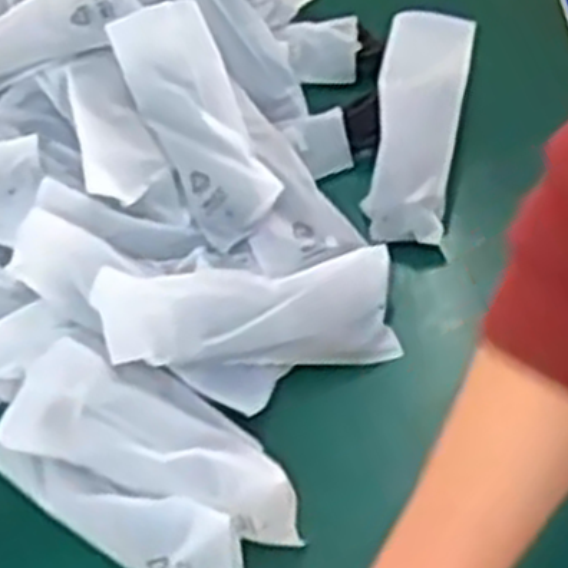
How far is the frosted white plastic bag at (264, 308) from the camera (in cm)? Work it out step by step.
Edge pixels: (90, 305), (387, 281)
Actual size ≈ 15.1 cm
Size in pixels = √((387 - 90)² + (305 - 281)²) = 298 px
Focal length ≈ 1150 px
Distance = focal length × actual size / size in pixels = 1150 × 15.1 / 298 = 58.3 cm
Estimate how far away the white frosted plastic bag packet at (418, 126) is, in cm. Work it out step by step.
Edge pixels: (434, 11), (396, 241)
Actual size ≈ 13.5 cm
Size in pixels = √((434 - 396)² + (241 - 11)²) = 233 px
Distance = focal length × actual size / size in pixels = 1150 × 13.5 / 233 = 66.6 cm
